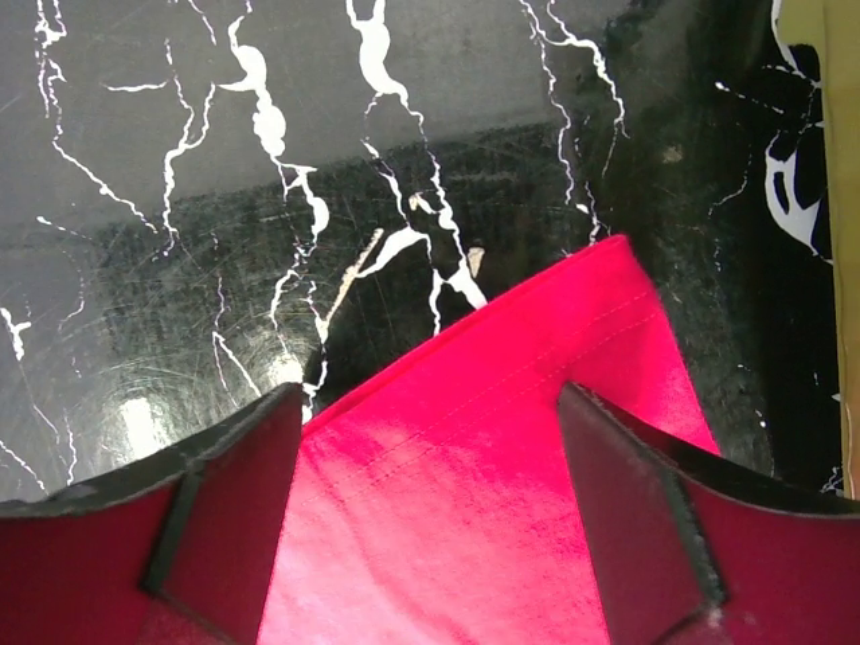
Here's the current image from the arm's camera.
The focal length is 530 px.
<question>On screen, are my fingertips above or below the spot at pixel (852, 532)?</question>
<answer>Above</answer>
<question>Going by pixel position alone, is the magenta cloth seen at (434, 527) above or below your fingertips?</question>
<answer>Below</answer>
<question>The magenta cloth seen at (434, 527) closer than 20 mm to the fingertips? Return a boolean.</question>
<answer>False</answer>
